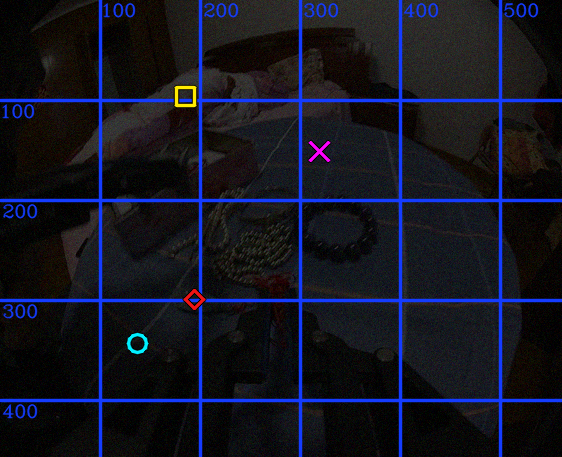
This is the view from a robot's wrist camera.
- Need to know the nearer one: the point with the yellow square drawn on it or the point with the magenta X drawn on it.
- The point with the magenta X drawn on it
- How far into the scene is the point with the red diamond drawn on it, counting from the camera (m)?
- Approx. 0.160 m
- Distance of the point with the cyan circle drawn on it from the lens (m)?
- Approx. 0.130 m
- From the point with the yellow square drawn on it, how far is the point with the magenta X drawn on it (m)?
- Approx. 0.877 m
